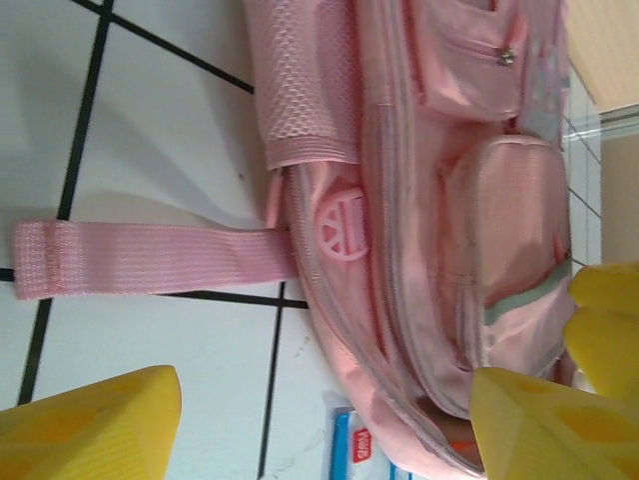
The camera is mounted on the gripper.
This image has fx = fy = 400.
- Who is nearer to the camera, point (306, 49) or point (380, 458)?
- Point (306, 49).
- Which lies at the greater depth: point (505, 401) or point (199, 166)?
- Point (199, 166).
- quick q: point (105, 65) under 20 centimetres from the cam?
- Yep.
- Give the depth of point (185, 426) relative to the camera. Say it as you would aloud.
- Sixteen centimetres.
- I'd like the distance from the camera to point (73, 46). Say it as you would aloud.
- Fourteen centimetres.
- What's the spatial distance between point (105, 65) and point (306, 49)? Say it as you would aloud.
- Eight centimetres.
